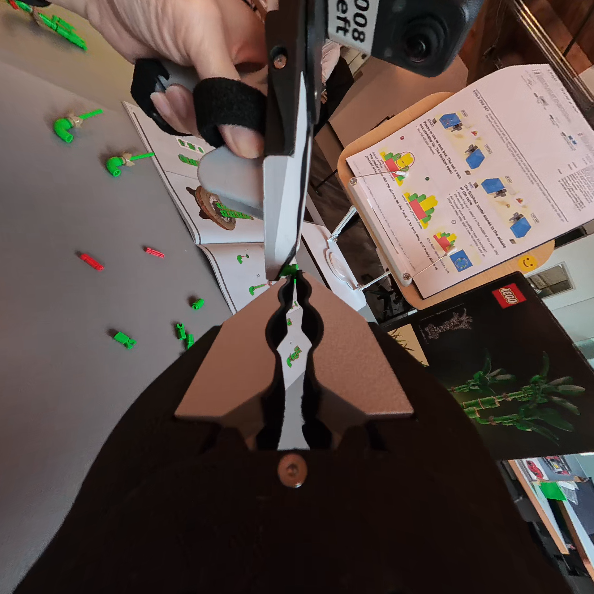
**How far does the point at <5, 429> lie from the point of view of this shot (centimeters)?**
It's about 12.6 cm away.

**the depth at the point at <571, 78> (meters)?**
2.890 m.

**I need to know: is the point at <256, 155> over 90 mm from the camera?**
Yes.

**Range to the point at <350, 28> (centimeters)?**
Roughly 15.1 cm.

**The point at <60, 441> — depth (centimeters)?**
13.8 cm, roughly.

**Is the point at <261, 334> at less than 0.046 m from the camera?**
No.

